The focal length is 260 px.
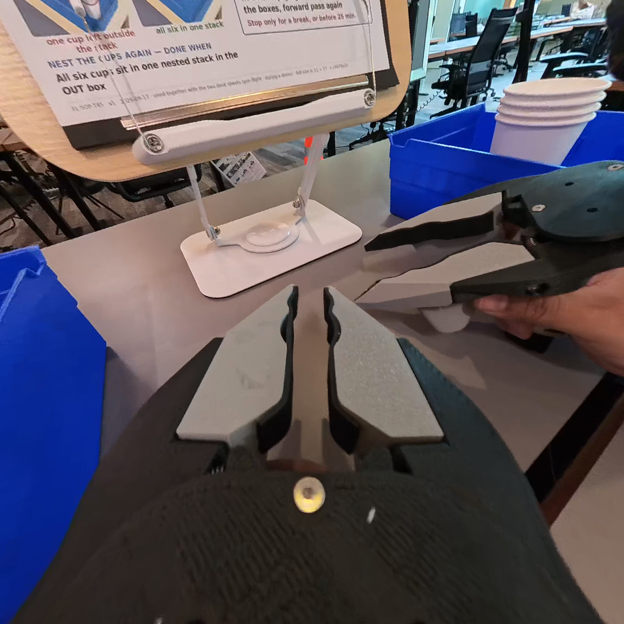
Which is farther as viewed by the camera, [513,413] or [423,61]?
[423,61]

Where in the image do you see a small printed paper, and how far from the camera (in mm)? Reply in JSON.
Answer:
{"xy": [239, 167], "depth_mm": 2125}

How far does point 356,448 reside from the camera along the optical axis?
73 mm

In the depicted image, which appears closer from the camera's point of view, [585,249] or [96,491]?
[96,491]

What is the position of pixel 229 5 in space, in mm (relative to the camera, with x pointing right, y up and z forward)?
(-60, 225, 192)

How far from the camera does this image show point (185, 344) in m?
0.252

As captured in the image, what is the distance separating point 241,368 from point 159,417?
0.025m

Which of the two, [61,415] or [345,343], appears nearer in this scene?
[345,343]

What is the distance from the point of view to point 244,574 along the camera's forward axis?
41mm

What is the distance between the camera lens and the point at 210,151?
21.4 cm

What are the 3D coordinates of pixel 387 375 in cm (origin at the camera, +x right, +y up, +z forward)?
(2.3, -1.9, 8.0)

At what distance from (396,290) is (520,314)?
0.240ft

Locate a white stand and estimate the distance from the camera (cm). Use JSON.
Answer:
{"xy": [270, 249], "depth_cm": 34.0}

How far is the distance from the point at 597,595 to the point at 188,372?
8.29 inches

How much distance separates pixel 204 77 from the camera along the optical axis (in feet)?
0.650

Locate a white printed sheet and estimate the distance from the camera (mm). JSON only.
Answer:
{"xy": [202, 44], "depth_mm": 193}

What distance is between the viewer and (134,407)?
211 mm

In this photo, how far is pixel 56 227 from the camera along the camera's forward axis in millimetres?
2218

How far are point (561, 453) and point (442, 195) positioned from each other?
10.63 inches

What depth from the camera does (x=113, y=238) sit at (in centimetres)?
41.8
